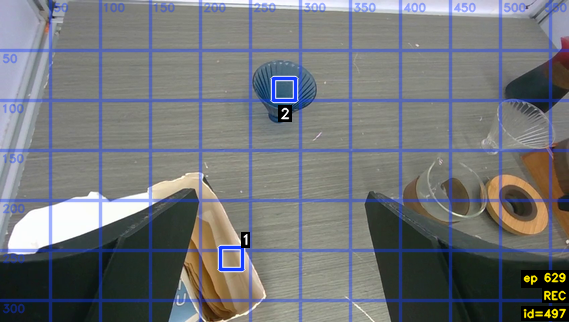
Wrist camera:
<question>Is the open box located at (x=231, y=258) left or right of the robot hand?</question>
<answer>left</answer>
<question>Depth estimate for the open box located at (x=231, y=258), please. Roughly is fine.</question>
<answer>26cm</answer>
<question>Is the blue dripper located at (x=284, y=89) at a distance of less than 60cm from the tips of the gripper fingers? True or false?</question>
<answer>true</answer>
